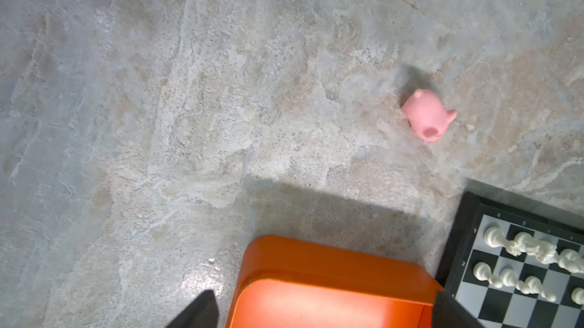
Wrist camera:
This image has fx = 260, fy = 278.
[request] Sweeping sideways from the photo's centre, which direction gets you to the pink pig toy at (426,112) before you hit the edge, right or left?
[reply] right
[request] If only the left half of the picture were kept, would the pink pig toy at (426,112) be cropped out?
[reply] yes
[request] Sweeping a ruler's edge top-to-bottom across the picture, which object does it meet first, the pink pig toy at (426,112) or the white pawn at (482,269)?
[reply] the pink pig toy
